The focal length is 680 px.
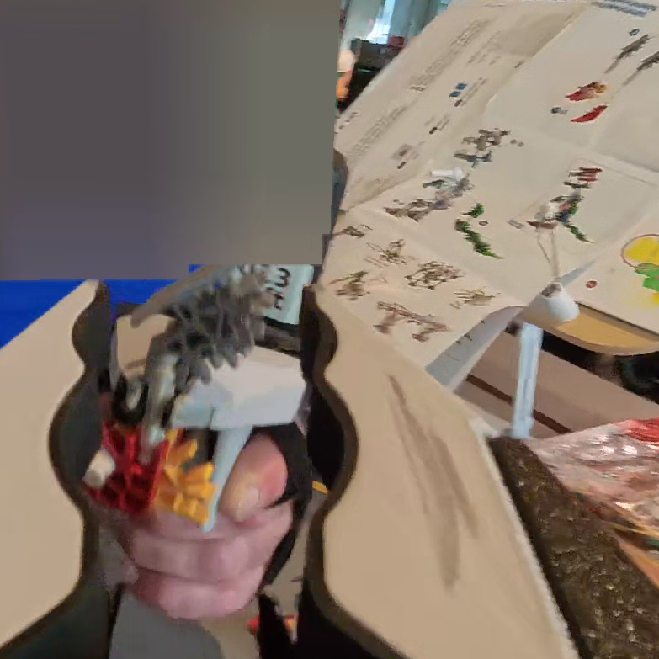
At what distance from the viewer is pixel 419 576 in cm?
7.5

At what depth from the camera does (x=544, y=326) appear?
506mm

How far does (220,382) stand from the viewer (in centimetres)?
17.4

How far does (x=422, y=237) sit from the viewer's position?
55.2 centimetres

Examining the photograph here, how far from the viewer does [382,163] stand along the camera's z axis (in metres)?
0.656

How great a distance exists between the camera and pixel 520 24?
2.267 ft

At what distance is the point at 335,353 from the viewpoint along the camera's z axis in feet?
0.376

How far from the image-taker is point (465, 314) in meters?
0.468

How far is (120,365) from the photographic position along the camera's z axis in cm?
16.7
